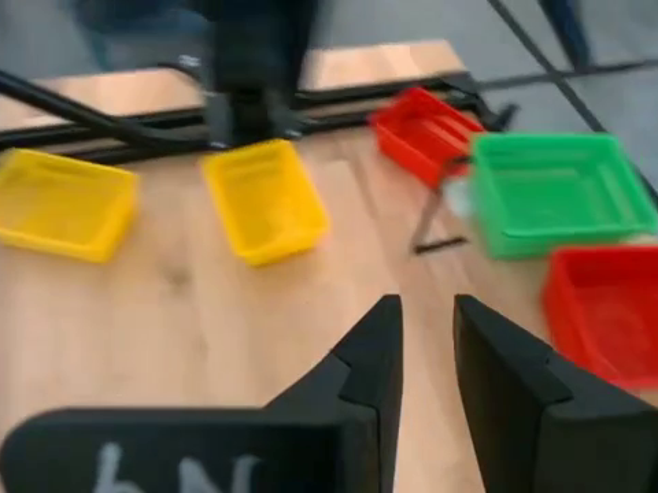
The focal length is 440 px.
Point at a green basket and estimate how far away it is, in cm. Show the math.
Location: (558, 191)
Opposite edges: (473, 195), (646, 195)
Apparent span = 646 - 473 = 173 px
True span: about 17.9 cm
Distance = focal length * true span / apparent span = 440 * 17.9 / 173 = 45.5 cm
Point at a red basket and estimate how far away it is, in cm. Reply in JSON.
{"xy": [424, 130], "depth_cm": 70.0}
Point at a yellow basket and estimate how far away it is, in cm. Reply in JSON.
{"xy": [265, 197], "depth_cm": 60.1}
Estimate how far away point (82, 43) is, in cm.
180.4
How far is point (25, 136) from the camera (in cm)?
57.5
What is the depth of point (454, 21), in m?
2.285
